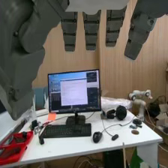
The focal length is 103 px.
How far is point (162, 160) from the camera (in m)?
1.592
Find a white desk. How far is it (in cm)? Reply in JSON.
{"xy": [112, 140], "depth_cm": 77.1}
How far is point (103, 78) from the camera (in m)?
2.595
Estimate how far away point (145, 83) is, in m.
2.764
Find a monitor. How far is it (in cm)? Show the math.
Location: (74, 91)
Edges: (49, 94), (100, 90)
Apparent size = sqrt((100 - 49)**2 + (94 - 90)**2) = 51 px
Physical size ~ 52.7 cm
Distance from the camera = focal length * physical size / apparent size = 103 * 52.7 / 51 = 106.4 cm
